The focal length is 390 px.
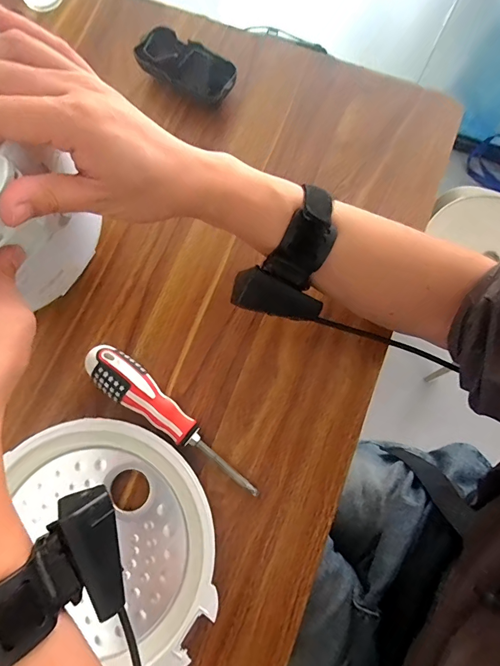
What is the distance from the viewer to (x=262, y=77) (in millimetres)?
450

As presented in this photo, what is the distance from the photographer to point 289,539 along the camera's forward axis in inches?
13.10

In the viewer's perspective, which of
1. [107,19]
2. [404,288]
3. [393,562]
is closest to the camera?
[404,288]

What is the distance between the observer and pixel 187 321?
0.373 meters

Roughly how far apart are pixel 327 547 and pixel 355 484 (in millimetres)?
77

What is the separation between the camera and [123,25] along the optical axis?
0.456 m

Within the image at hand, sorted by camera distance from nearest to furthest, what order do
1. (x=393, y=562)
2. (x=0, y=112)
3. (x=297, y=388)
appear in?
1. (x=0, y=112)
2. (x=297, y=388)
3. (x=393, y=562)

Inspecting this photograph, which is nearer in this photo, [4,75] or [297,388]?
[4,75]

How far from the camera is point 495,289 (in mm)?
255

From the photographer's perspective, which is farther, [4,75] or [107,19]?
[107,19]

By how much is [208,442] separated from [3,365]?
0.184 meters

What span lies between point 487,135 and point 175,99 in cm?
113.6

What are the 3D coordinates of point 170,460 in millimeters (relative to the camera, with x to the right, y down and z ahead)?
(-67, 107, 325)

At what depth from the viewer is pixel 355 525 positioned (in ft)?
1.438

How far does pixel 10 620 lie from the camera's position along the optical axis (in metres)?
0.181

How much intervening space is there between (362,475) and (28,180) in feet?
1.481

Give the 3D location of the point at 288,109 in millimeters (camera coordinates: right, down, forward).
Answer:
(43, -250, 434)

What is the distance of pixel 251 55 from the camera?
0.455 metres

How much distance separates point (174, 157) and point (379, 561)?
431mm

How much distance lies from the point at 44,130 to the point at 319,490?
329 millimetres

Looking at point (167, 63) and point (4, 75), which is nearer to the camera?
point (4, 75)

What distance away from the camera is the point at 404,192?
41.7cm

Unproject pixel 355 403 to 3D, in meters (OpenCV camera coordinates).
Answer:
(0.098, 0.066, 0.359)
